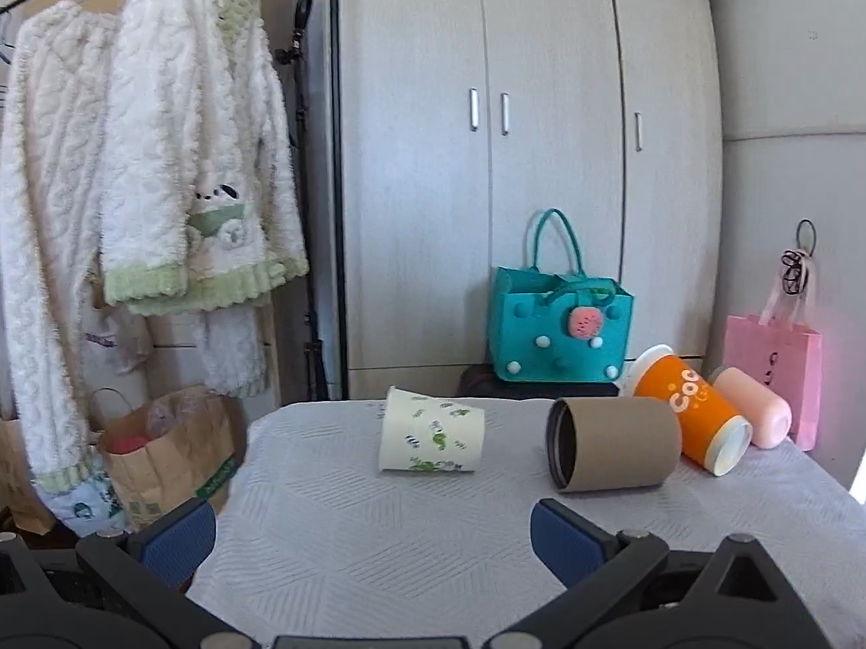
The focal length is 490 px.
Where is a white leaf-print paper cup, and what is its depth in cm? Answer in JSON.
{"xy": [429, 434], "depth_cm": 37.8}
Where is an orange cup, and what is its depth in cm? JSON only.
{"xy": [716, 434], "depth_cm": 35.9}
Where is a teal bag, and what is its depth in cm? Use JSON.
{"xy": [551, 326], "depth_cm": 92.4}
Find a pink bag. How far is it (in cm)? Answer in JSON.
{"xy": [778, 350], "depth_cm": 80.7}
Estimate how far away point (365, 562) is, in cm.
30.7
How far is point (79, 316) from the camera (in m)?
0.786
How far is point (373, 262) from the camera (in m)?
1.059
